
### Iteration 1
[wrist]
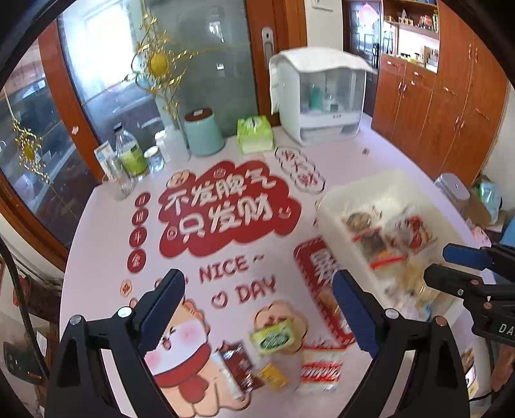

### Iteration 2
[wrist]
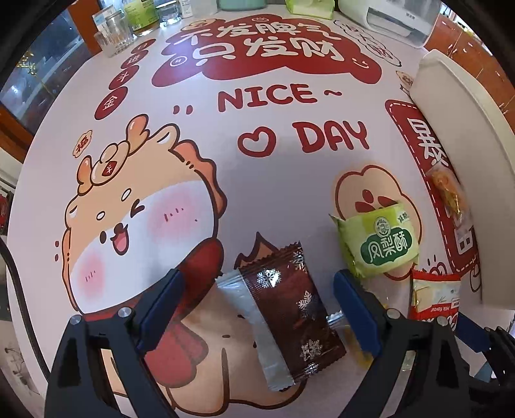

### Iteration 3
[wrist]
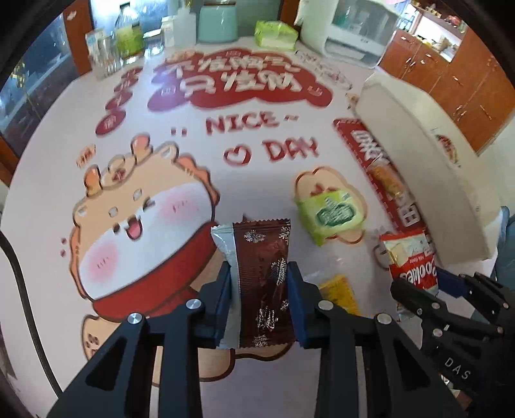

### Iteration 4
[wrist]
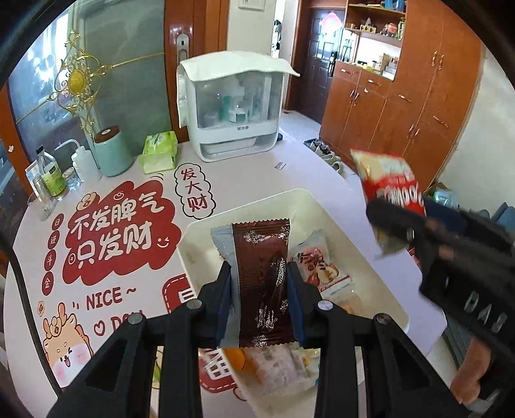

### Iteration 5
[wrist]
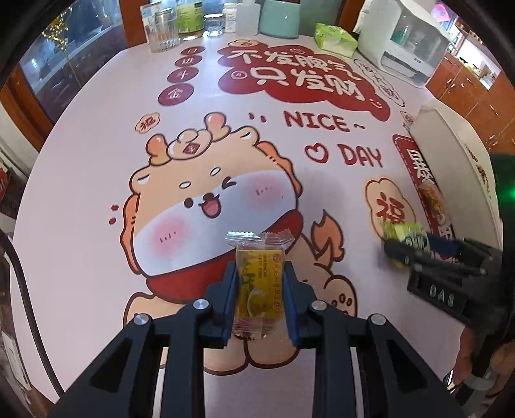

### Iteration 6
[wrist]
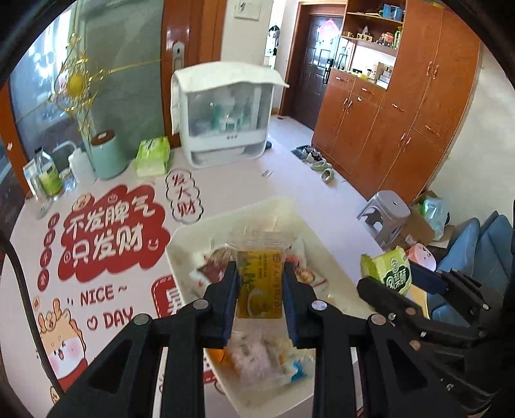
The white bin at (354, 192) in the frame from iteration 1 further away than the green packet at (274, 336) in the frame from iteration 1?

Yes.

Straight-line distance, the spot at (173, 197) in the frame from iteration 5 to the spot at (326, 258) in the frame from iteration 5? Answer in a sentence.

As the crow flies, the spot at (173, 197) in the frame from iteration 5 to the spot at (326, 258) in the frame from iteration 5 is 14.6cm.

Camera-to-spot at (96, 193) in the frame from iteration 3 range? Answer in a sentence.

The spot at (96, 193) in the frame from iteration 3 is at a depth of 16.3cm.

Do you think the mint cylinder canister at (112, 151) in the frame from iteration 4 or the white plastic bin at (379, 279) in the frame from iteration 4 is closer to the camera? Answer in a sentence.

In the depth comparison of the mint cylinder canister at (112, 151) in the frame from iteration 4 and the white plastic bin at (379, 279) in the frame from iteration 4, the closer one is the white plastic bin.

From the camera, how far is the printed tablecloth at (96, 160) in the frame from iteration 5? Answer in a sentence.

The depth of the printed tablecloth at (96, 160) in the frame from iteration 5 is 17.8cm.

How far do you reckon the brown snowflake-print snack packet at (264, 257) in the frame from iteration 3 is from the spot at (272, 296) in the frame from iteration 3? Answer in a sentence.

Taking depth into account, the brown snowflake-print snack packet at (264, 257) in the frame from iteration 3 and the spot at (272, 296) in the frame from iteration 3 are 2.3cm apart.

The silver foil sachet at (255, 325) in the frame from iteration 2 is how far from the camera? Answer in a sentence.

The picture puts the silver foil sachet at (255, 325) in the frame from iteration 2 at a depth of 9.2cm.

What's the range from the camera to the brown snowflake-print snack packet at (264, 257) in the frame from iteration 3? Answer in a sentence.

The brown snowflake-print snack packet at (264, 257) in the frame from iteration 3 sits 10.7cm from the camera.

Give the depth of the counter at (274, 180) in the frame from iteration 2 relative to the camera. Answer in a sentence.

Along the camera's viewing axis, the counter at (274, 180) in the frame from iteration 2 is 13.0cm out.

